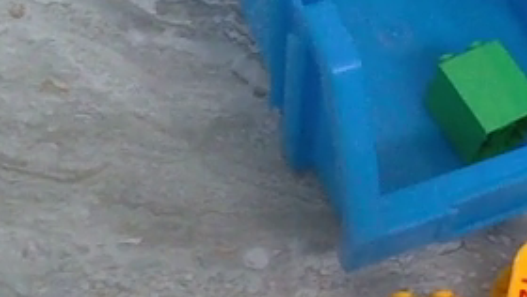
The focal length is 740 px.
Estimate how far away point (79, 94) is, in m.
0.339
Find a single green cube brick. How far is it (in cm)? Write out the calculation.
Location: (484, 98)
Opposite edges: (441, 128), (523, 71)
Size in the image = √((523 − 441)² + (128 − 71)²) = 100 px
Physical size ≈ 4.3 cm
Depth = focal length × physical size ÷ size in the image = 740 × 4.3 ÷ 100 = 31.8 cm
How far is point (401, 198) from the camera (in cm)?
26.7
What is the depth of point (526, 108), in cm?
31.3
